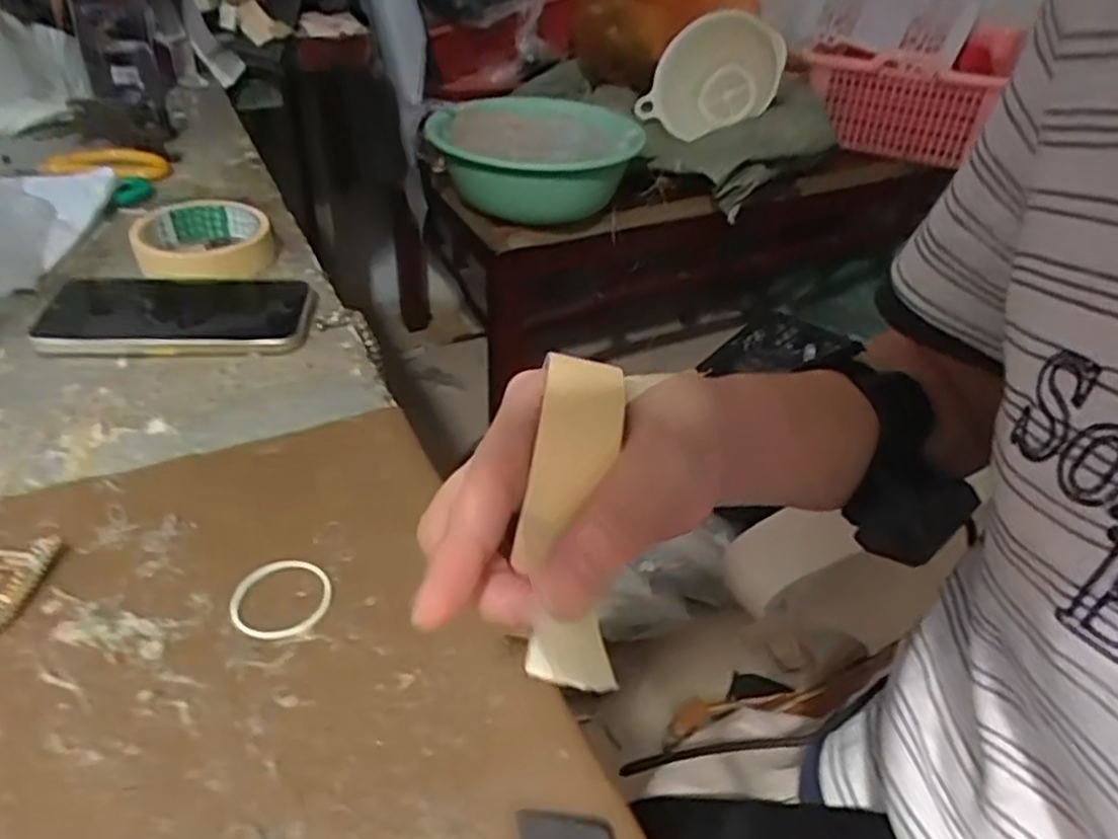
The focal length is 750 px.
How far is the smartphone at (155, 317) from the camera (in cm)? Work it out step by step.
Edge pixels: (37, 317), (312, 316)
Physical span parallel to the image plane: about 17.5 cm
Span in pixels = sqrt((312 - 37)^2 + (317 - 316)^2) = 275 px
Depth = focal length * physical span / span in pixels = 750 * 17.5 / 275 = 47.7 cm
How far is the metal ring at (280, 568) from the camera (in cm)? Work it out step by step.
Edge pixels: (229, 601), (331, 601)
Physical span parallel to the image plane: about 4.4 cm
Span in pixels = 331 - 229 = 102 px
Depth = focal length * physical span / span in pixels = 750 * 4.4 / 102 = 32.4 cm
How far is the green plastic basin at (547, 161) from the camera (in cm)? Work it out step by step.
Edge pixels: (422, 135), (644, 135)
Physical span parallel to the image plane: about 34.0 cm
Span in pixels = 644 - 422 = 222 px
Depth = focal length * physical span / span in pixels = 750 * 34.0 / 222 = 114.9 cm
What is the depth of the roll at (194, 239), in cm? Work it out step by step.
Edge pixels: (128, 239), (274, 239)
Physical span parallel to the image plane: about 10.5 cm
Span in pixels = 274 - 128 = 146 px
Depth = focal length * physical span / span in pixels = 750 * 10.5 / 146 = 53.9 cm
